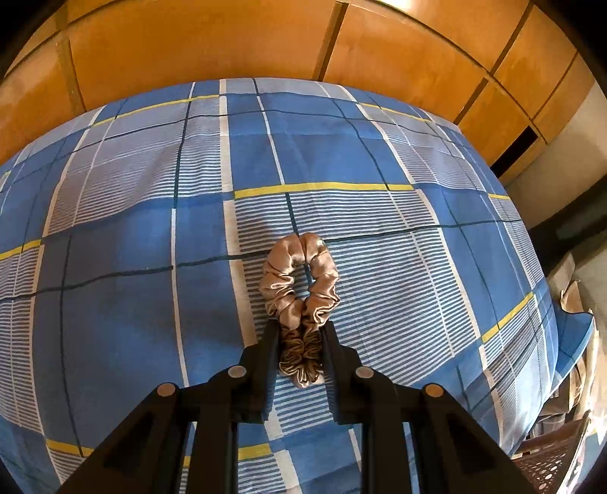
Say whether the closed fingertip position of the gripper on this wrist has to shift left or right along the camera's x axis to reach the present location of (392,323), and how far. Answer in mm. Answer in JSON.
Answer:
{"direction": "right", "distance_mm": 57}

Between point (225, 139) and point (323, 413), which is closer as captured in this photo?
point (323, 413)

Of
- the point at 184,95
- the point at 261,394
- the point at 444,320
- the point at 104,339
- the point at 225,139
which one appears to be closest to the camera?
the point at 261,394

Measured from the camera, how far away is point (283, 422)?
0.322 feet

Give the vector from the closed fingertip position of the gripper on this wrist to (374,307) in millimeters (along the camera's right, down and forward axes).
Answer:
(45, -11, 6)

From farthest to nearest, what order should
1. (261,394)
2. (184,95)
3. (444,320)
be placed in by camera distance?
(184,95), (444,320), (261,394)

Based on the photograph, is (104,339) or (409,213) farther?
(409,213)

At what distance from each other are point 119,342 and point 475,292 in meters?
0.263

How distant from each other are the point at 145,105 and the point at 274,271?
0.256 meters

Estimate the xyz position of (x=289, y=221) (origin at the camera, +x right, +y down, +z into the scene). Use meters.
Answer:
(-0.006, -0.028, 0.149)

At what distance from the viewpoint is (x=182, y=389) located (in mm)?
65

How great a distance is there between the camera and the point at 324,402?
107 millimetres

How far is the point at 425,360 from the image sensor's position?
0.415ft

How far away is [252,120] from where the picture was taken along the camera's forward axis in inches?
7.34

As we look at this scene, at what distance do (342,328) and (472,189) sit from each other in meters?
0.265

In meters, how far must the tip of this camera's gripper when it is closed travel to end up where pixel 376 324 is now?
0.045

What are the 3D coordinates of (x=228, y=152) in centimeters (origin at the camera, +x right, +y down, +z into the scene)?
(-5.5, -8.9, 16.3)

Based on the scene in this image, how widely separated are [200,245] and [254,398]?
0.095 meters

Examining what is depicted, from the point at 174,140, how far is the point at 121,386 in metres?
0.188

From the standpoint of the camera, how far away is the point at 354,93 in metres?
0.265

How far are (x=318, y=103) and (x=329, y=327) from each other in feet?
0.813

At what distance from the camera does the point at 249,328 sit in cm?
11.7

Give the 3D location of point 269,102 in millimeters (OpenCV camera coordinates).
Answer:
(-31, -176, 207)

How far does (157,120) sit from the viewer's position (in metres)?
0.167

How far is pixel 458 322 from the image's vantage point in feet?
0.473

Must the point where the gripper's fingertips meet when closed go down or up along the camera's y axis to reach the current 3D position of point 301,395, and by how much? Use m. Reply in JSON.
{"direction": "down", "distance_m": 0.030}

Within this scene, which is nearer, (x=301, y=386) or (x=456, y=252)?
(x=301, y=386)
